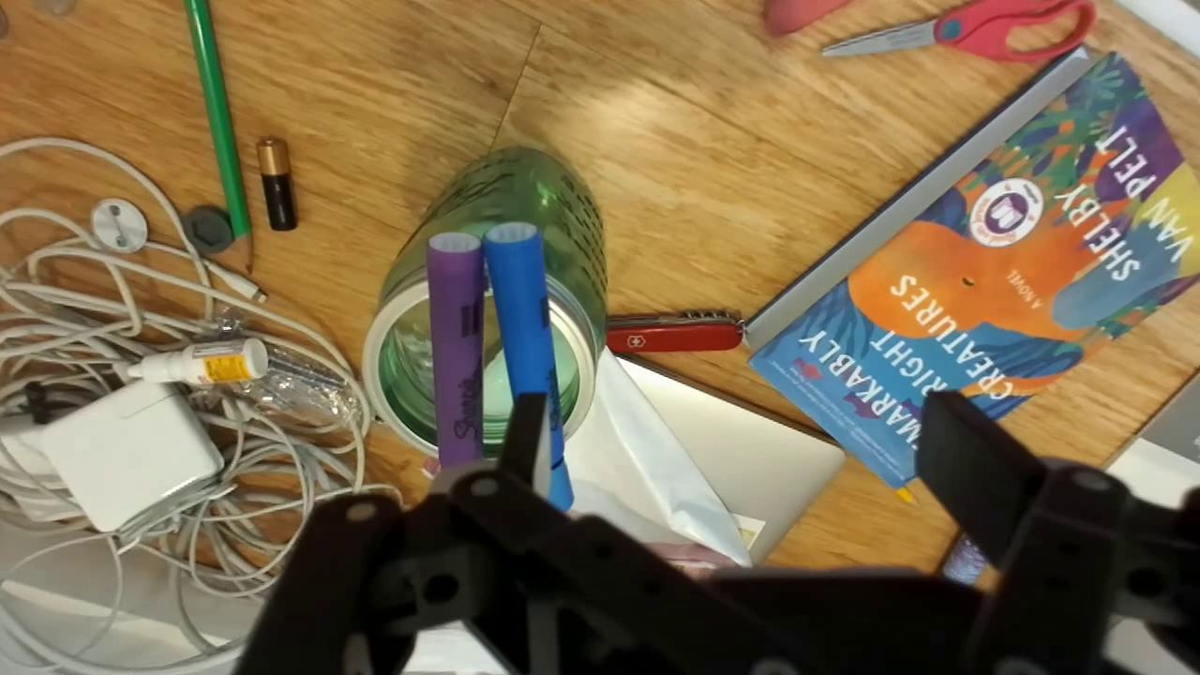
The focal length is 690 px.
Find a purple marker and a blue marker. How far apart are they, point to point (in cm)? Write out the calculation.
Purple marker: pixel (456, 249), depth ≈ 21.2 cm
Blue marker: pixel (514, 237), depth ≈ 21.1 cm
Gap in the image plane ≈ 1.8 cm
Depth gap = 21.2 − 21.1 = 0.1 cm
Total distance = √(gap in the image plane² + depth gap²) = √(1.8² + 0.1²) = 1.8 cm
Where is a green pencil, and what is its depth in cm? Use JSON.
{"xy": [214, 90], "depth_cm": 35.4}
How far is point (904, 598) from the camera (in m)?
0.091
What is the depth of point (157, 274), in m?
0.378
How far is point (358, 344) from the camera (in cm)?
43.4
